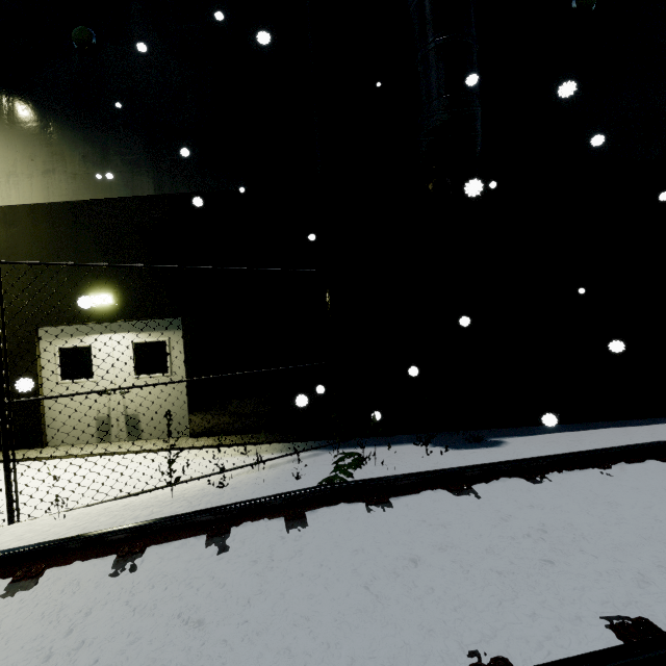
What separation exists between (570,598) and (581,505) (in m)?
1.35

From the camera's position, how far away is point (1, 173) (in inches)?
267

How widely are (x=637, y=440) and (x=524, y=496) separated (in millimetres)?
2691

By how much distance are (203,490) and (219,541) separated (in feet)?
4.37

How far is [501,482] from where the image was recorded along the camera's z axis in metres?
3.64

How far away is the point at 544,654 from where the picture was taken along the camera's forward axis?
174 cm

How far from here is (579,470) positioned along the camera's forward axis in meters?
3.83

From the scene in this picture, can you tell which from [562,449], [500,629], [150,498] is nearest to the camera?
[500,629]

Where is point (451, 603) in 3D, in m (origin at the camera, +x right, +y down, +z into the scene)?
(0.75, 1.71, 2.11)

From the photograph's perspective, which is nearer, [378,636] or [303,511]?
[378,636]

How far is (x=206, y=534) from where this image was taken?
3068 millimetres

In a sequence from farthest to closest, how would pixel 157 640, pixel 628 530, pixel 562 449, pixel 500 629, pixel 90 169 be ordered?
pixel 90 169, pixel 562 449, pixel 628 530, pixel 157 640, pixel 500 629

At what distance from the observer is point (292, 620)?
2.08 m

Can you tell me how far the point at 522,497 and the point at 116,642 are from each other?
11.4ft

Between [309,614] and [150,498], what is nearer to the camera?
[309,614]

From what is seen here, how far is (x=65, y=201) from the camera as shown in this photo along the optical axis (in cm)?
679

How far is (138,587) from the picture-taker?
248 cm

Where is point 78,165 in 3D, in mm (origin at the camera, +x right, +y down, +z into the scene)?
(-5181, -3401, 6781)

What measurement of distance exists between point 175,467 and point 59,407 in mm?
3452

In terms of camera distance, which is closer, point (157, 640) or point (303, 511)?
point (157, 640)

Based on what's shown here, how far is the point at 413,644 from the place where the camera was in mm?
1846

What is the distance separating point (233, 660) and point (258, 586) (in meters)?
0.55

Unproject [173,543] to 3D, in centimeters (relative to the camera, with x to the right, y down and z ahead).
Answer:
(-141, 186, 294)
